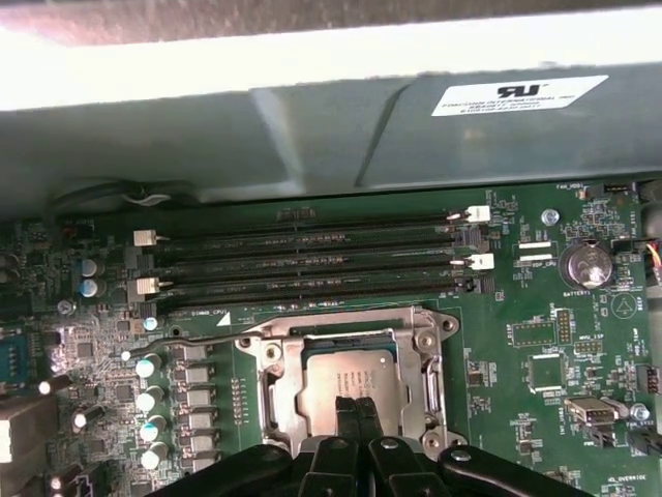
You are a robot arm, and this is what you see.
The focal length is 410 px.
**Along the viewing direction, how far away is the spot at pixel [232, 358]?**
189 mm

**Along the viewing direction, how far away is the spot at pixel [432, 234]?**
187 mm

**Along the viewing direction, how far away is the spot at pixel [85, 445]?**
188 mm

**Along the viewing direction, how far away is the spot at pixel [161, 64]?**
41 mm

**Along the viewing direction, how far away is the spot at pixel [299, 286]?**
188 mm

